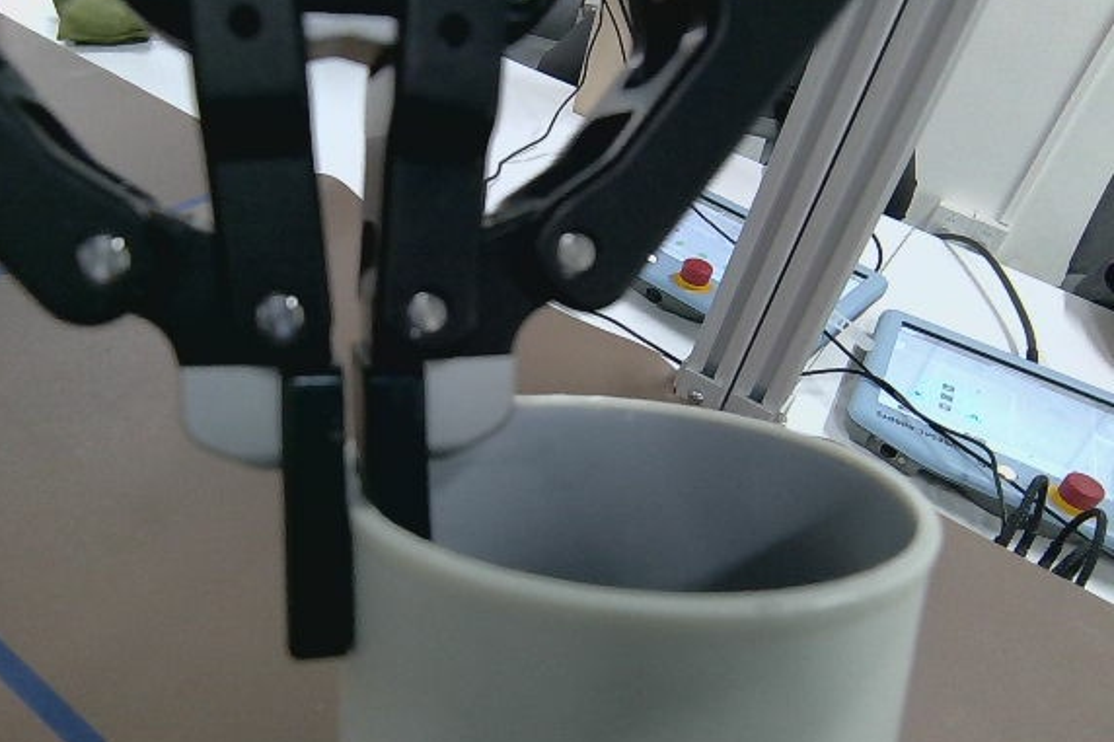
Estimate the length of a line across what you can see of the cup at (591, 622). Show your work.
Physical size: about 7.6 cm
Edges: (357, 622), (918, 622)
Apparent size = 918 - 357 = 561 px
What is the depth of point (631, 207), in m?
0.117
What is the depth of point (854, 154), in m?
0.454
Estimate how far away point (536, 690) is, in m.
0.109
